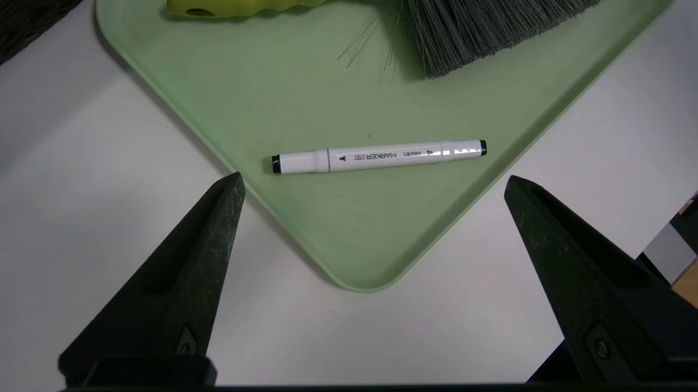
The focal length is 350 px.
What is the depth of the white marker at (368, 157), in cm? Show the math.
Real span ≈ 15.0 cm
Edges: (272, 164), (486, 149)
Apparent span = sqrt((486 - 272)^2 + (164 - 149)^2) = 215 px
Depth = focal length * real span / apparent span = 350 * 15.0 / 215 = 24.4 cm
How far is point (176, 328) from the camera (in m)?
0.071
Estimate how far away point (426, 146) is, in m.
0.243
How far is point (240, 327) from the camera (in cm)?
24.0
